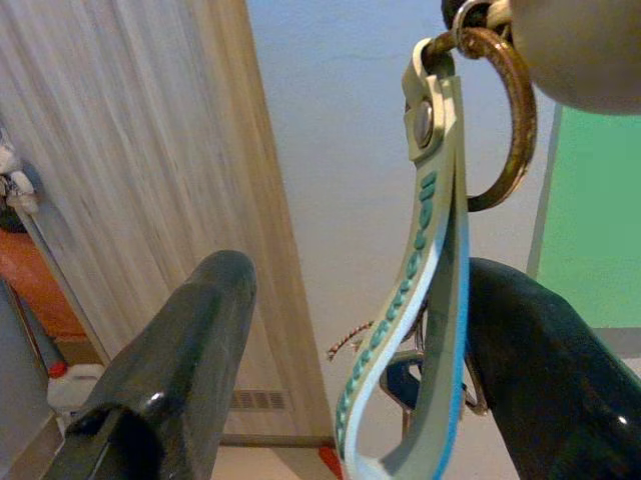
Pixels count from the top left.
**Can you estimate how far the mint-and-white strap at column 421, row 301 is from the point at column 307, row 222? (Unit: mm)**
424

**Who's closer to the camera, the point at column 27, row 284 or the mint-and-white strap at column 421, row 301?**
mint-and-white strap at column 421, row 301

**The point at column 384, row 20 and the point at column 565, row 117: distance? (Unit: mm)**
191

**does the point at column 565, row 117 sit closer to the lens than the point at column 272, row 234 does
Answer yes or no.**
yes

